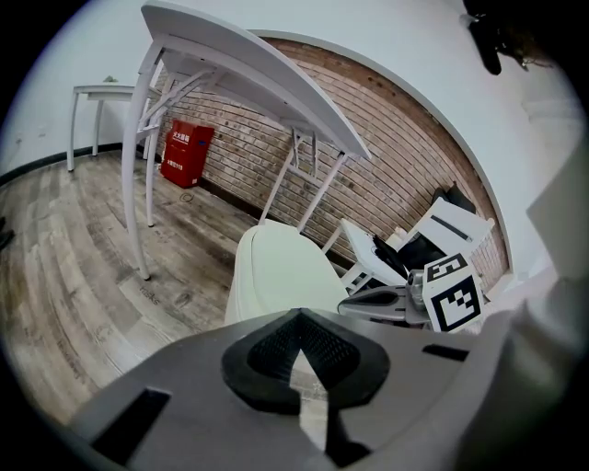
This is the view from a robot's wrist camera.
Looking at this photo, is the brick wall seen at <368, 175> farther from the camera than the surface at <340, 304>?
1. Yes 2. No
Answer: 1.
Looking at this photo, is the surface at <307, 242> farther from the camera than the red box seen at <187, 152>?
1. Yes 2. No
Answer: 2.
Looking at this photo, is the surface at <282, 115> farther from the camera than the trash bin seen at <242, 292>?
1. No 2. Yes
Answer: 2.
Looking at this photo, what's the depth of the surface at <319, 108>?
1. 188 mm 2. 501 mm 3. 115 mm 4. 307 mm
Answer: 4.
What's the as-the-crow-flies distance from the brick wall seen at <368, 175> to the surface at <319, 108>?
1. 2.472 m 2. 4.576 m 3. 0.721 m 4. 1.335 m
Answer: 3.
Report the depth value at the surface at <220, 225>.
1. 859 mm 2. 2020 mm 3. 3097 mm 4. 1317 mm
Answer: 1.
